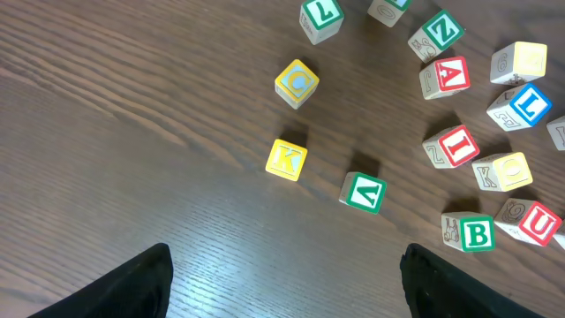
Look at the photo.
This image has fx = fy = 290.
What distance lies between the yellow-faced cube at 287,157 and the tips of the gripper? (Unit: m) Tell me briefly.

Close to 0.16 m.

